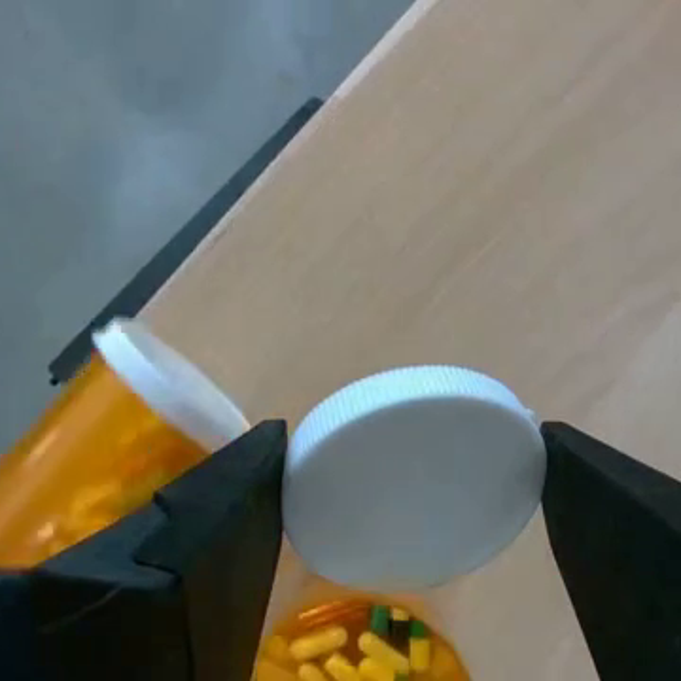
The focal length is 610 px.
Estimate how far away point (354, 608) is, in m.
0.17
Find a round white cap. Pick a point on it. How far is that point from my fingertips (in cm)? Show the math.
Where the fingertips would meet: pixel (424, 452), depth ~ 11.0 cm
Round white cap: pixel (415, 451), depth ~ 9.4 cm
Ahead = object depth - fingertip depth = 9.4 - 11.0 = -1.6 cm
Right of the fingertips ~ -0.3 cm
Down from the fingertips ~ -0.3 cm
Distance = sqrt(ahead**2 + right**2 + down**2) = sqrt((-1.6)**2 + (-0.3)**2 + (-0.3)**2) = 1.7 cm
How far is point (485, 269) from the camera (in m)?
0.18
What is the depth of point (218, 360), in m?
0.18
